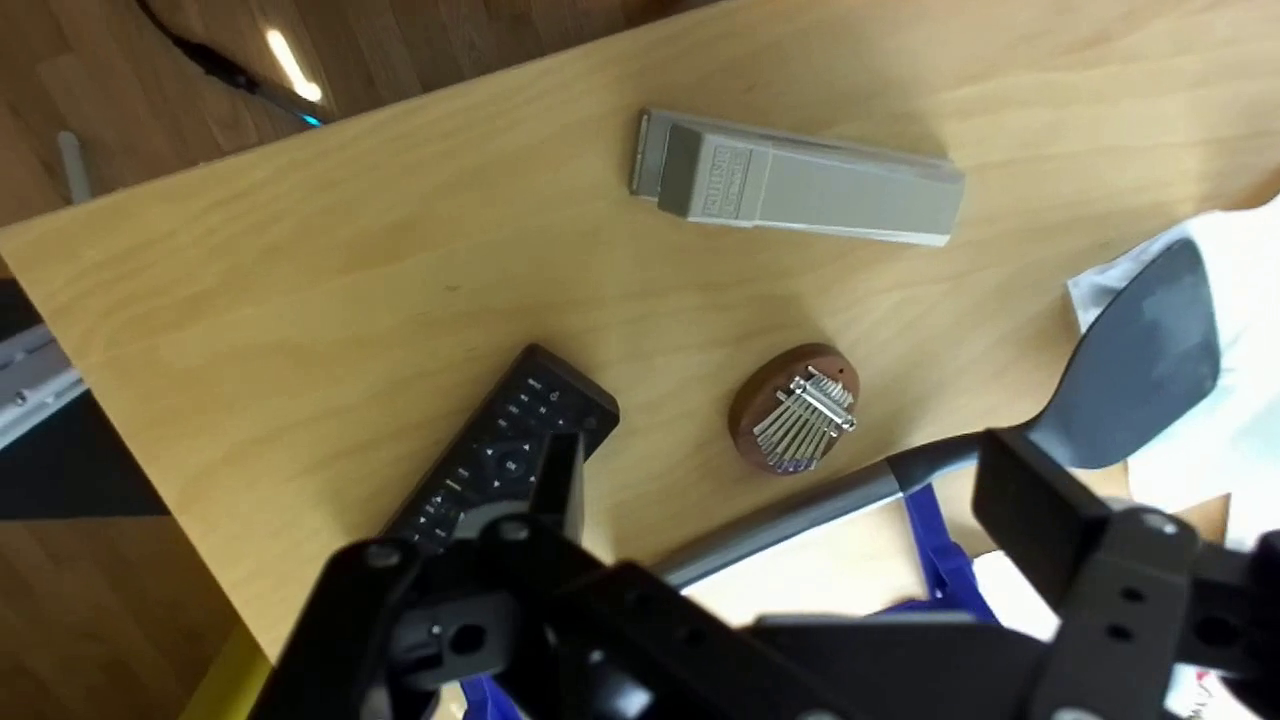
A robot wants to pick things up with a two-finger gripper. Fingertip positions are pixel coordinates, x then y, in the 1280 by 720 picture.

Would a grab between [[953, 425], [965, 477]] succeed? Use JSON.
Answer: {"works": false, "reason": "off_balance"}

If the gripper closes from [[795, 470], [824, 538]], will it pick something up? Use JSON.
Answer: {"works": true}

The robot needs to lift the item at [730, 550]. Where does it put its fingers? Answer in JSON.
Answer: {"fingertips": [[792, 475], [830, 532]]}

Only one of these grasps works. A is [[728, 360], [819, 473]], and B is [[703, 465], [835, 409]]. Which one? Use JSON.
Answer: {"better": "A", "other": "finger_hits_object"}

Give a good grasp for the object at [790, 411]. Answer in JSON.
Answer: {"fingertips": [[733, 373], [851, 433]]}

